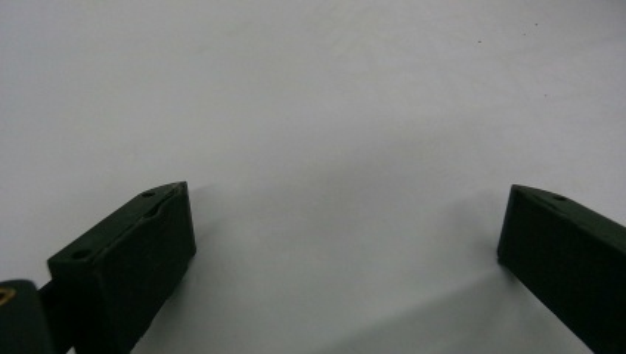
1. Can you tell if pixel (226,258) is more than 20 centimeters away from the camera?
Nope.
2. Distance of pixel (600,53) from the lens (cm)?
That's 21.4 centimeters.
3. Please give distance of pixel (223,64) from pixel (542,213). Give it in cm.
About 16.2 centimeters.
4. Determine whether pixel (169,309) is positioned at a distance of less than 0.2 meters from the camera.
Yep.
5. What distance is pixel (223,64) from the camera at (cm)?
It's 17.8 centimeters away.
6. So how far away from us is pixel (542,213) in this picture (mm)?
That's 90 millimeters.
